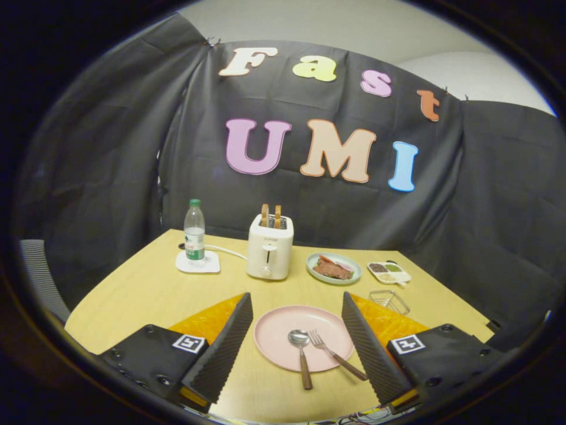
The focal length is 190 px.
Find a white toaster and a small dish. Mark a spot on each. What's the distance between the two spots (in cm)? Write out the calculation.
White toaster: at (270, 241), depth ≈ 49.8 cm
Small dish: at (309, 260), depth ≈ 67.6 cm
Offset in the image plane ≈ 14.9 cm
Depth offset = 67.6 - 49.8 = 17.8 cm
Total distance = √(offset in the image plane² + depth offset²) = √(14.9² + 17.8²) = 23.2 cm
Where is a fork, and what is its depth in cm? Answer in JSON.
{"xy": [317, 341], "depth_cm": 32.5}
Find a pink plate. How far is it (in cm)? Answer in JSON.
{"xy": [304, 317], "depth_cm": 39.3}
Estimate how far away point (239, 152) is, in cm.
81.3
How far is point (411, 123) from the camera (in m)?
0.868
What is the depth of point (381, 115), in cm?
84.1
